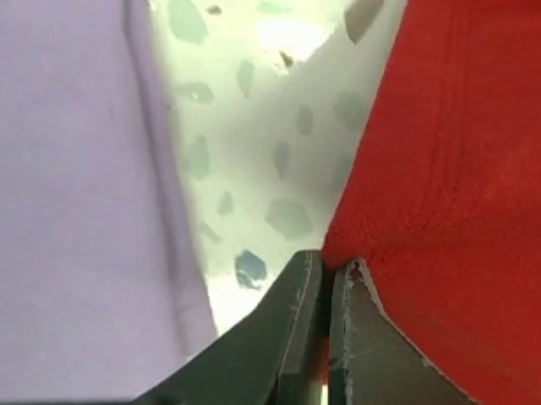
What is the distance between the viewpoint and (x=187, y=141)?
27.1 cm

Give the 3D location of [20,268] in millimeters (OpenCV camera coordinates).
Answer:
(-84, 22, 248)

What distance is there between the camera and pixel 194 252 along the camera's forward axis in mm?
272

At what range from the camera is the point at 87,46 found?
235mm

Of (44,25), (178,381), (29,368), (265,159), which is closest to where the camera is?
(178,381)

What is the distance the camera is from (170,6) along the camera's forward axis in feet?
0.856

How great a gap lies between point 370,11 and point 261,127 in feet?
0.211

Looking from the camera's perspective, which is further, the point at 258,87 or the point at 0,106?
the point at 258,87

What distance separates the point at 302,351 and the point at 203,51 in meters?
0.191

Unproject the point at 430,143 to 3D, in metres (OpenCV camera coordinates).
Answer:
(0.053, -0.020, 0.224)

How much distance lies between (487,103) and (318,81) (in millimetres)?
68

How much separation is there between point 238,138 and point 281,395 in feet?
0.659

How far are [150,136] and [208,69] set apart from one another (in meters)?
0.037

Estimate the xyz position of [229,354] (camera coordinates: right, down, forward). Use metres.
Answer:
(-0.005, 0.020, 0.093)

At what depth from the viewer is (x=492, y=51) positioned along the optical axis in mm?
249

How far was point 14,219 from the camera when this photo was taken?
0.806 ft

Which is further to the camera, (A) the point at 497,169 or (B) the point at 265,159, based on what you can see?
(B) the point at 265,159

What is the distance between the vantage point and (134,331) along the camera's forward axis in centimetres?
25.6

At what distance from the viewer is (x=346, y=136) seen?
27.8 centimetres

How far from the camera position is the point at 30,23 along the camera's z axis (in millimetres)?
233

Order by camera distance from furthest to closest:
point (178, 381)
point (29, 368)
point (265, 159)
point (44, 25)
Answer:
point (265, 159), point (29, 368), point (44, 25), point (178, 381)

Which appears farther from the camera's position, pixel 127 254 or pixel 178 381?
pixel 127 254

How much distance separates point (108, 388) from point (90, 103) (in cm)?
10.2
